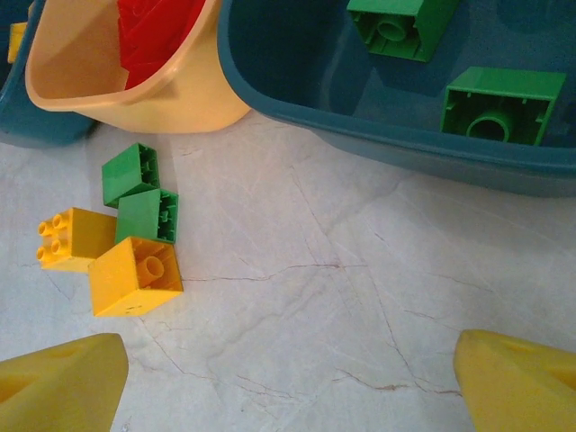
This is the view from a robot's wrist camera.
Taking the teal bin located at (27,126) as reference, the green brick located at (129,175) appears on the right side in the photo.
To line up with the gripper, the orange bin located at (75,72) should be shifted sideways, as seen in the image, to the right.
Vertical direction in the photo, the orange bin located at (75,72) to the green brick located at (129,175): down.
